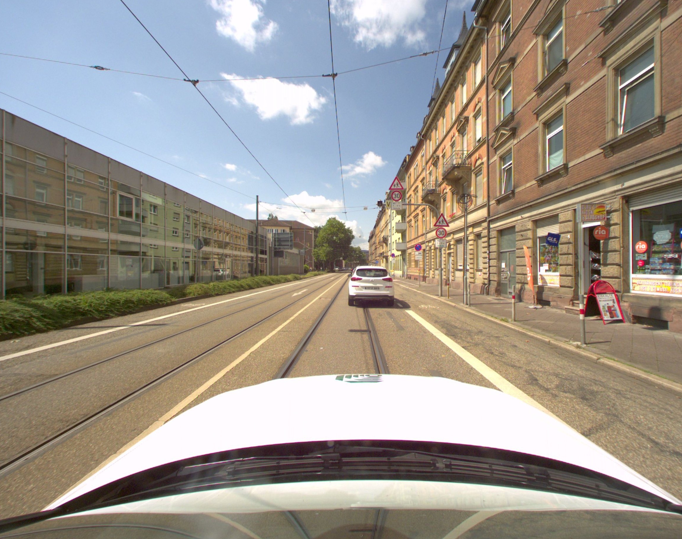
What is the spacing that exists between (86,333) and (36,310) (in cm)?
164

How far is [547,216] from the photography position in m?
10.2

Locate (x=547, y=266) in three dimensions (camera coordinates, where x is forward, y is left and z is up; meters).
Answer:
(10.57, -7.96, 0.12)

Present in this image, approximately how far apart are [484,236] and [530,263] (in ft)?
16.8

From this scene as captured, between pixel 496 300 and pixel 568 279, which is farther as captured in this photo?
pixel 496 300

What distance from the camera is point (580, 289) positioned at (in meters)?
8.89

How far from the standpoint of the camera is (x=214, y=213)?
26683 mm

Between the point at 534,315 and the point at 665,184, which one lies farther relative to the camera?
the point at 534,315

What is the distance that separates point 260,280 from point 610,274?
2217cm

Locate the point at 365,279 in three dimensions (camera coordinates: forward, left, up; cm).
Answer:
(1066, -94, -35)

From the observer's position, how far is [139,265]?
17.4 meters

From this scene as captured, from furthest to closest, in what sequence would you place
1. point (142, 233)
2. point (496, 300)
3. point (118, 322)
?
point (142, 233), point (496, 300), point (118, 322)

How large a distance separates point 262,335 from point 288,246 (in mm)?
38597

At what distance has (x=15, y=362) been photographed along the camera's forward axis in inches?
195

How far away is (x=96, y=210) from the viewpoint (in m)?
14.8

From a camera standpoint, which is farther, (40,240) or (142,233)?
(142,233)

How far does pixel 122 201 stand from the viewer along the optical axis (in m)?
17.5

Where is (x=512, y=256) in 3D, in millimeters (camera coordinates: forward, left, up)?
(12872, -8020, 576)

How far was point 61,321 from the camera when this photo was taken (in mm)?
7863

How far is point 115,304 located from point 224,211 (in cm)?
2046

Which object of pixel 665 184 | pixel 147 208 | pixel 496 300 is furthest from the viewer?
pixel 147 208

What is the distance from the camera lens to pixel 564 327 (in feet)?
22.5

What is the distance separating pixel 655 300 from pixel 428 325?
17.3 feet
